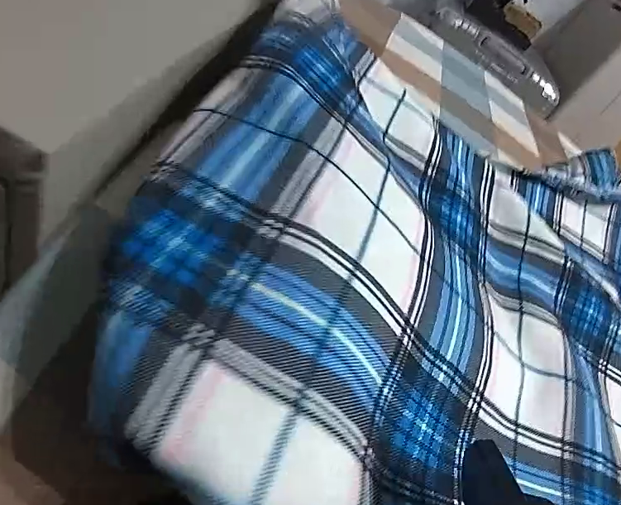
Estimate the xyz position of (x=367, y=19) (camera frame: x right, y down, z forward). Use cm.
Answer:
(4.0, -17.7, 35.5)

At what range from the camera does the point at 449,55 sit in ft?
1.356

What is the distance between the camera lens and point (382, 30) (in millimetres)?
356

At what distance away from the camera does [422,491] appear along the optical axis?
4.18 inches

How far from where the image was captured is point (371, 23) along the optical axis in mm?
353

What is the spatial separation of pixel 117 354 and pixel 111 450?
0.020 m

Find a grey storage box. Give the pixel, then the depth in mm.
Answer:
(619, 64), 1136 mm

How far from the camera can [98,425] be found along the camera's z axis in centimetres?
9.1

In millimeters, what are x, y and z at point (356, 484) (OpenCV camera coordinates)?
(9, 49, 100)

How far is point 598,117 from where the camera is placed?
1.251 metres

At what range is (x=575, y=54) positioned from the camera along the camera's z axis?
1.292 m

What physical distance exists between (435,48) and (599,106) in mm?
1104

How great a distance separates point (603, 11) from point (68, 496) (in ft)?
5.487

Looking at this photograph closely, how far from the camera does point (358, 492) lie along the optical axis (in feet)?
0.325
